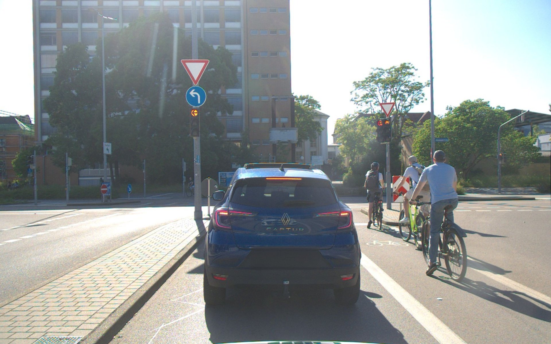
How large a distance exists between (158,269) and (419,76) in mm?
67330

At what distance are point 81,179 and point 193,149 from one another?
23316mm

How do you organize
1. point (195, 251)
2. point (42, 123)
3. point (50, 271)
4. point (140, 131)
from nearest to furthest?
point (50, 271) → point (195, 251) → point (140, 131) → point (42, 123)

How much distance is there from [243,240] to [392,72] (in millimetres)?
64202

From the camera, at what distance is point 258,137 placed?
261 ft

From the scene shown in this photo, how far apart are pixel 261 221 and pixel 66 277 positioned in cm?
306

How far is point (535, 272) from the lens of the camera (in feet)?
23.6

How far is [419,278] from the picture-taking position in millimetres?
6691

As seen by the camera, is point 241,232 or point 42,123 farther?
point 42,123

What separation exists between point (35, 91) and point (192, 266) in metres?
81.7

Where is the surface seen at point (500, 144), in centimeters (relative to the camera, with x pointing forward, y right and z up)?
(3834, 1825, 195)

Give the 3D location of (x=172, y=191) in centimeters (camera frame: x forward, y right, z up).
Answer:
(5044, -1174, -228)

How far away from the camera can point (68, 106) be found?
165ft

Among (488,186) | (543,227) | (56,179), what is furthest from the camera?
(56,179)

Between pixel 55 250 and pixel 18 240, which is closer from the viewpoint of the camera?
pixel 55 250

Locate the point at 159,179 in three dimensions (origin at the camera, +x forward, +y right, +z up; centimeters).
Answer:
(6283, -1638, -127)

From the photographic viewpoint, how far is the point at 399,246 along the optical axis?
9.47 metres

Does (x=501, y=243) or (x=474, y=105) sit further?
(x=474, y=105)

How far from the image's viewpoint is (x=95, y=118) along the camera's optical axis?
1945 inches

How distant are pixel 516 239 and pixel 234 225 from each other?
820 centimetres

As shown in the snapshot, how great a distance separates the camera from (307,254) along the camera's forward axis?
481 cm

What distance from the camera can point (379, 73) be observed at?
66808 millimetres

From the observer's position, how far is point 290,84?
79883 mm
